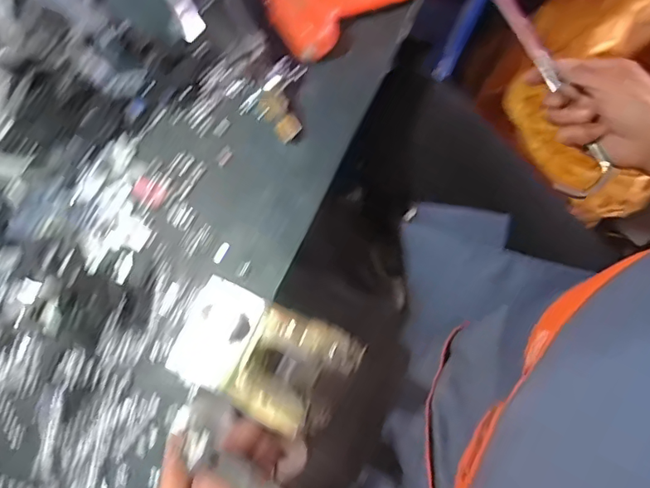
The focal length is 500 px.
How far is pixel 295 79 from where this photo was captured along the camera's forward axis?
1.557ft

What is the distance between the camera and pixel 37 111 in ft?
1.539

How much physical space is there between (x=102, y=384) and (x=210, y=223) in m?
0.158

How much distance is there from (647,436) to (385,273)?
2.282 feet

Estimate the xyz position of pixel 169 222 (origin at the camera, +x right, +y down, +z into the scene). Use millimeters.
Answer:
(-138, -19, 443)

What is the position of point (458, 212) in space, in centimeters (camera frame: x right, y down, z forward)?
(14.3, -3.3, 53.1)

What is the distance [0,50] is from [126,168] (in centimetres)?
14.8

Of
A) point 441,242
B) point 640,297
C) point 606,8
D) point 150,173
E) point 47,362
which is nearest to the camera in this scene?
point 640,297

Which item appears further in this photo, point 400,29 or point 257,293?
point 400,29

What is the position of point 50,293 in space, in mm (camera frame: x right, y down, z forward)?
(-234, 42, 427)

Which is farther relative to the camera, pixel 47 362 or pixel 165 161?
pixel 165 161

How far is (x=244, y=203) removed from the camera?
0.455m

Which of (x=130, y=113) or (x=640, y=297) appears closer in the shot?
(x=640, y=297)

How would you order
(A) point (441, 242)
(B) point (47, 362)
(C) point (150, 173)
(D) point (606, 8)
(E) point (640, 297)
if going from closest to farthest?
(E) point (640, 297), (B) point (47, 362), (C) point (150, 173), (A) point (441, 242), (D) point (606, 8)

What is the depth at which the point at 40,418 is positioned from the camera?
0.398 metres

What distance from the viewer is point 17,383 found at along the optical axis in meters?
0.406

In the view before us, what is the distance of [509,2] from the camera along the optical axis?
468 mm

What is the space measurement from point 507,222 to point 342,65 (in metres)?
0.226

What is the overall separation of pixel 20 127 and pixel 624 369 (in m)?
0.511

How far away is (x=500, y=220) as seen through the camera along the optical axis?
0.508 meters

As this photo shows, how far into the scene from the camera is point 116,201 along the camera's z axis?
455mm

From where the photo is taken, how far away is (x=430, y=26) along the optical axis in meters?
0.914

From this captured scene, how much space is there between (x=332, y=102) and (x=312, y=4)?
0.092 metres
